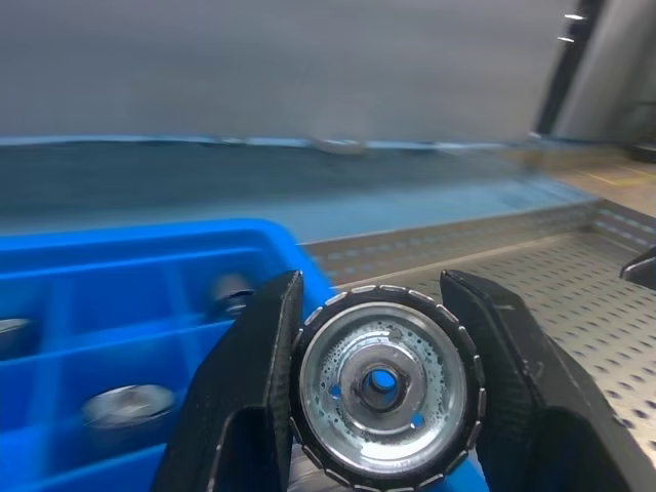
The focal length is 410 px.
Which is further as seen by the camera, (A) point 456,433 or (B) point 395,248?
(B) point 395,248

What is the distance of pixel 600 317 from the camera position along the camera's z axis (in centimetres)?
29.7

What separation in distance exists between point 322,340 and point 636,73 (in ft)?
3.718

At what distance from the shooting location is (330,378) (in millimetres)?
79

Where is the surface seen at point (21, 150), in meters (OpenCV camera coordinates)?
(-0.363, -0.117, 0.466)

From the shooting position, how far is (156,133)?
51.8 centimetres

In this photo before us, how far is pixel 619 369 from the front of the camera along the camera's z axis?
9.76 inches

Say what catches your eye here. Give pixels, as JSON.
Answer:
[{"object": "metal roller", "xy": [383, 386]}]

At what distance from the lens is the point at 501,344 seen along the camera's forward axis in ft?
0.228

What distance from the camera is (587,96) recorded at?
88.0cm

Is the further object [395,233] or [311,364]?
[395,233]

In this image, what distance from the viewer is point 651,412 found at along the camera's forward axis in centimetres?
22.0

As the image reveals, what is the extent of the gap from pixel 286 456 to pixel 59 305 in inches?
7.15

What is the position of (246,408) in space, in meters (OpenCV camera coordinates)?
(-0.012, 0.024, 0.060)

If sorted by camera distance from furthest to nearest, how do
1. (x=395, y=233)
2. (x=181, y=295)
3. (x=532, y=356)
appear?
(x=395, y=233), (x=181, y=295), (x=532, y=356)

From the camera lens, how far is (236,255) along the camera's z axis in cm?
23.6

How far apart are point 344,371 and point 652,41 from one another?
113.8 centimetres

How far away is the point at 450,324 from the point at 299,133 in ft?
1.828
